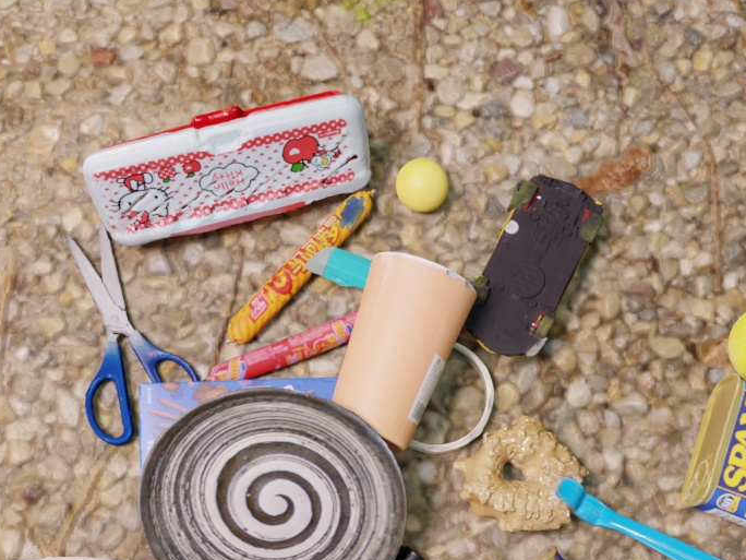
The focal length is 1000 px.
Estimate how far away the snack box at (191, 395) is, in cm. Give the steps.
Opposite edges: (138, 403), (332, 395)
Physical size ≈ 13.8 cm
Apparent size = sqrt((332 - 138)^2 + (403 - 395)^2) = 194 px
Depth = focal length * physical size / apparent size = 1000 * 13.8 / 194 = 71.1 cm
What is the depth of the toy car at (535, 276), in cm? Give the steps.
Opposite edges: (571, 183), (490, 352)
Physical size ≈ 14.0 cm
Apparent size = sqrt((571 - 490)^2 + (352 - 183)^2) = 187 px
Depth = focal length * physical size / apparent size = 1000 * 14.0 / 187 = 74.9 cm
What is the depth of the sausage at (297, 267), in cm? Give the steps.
Opposite edges: (371, 192), (230, 341)
Physical size ≈ 15.4 cm
Apparent size = sqrt((371 - 230)^2 + (341 - 192)^2) = 205 px
Depth = focal length * physical size / apparent size = 1000 * 15.4 / 205 = 75.1 cm
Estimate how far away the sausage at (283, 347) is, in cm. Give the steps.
Opposite edges: (207, 379), (354, 322)
Physical size ≈ 11.6 cm
Apparent size = sqrt((354 - 207)^2 + (379 - 322)^2) = 158 px
Depth = focal length * physical size / apparent size = 1000 * 11.6 / 158 = 73.4 cm
